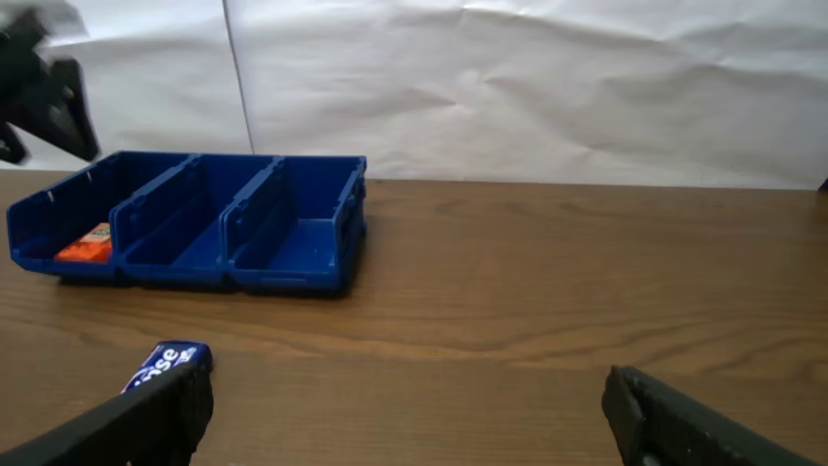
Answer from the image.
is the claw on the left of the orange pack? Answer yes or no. No.
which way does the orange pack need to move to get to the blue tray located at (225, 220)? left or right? Right.
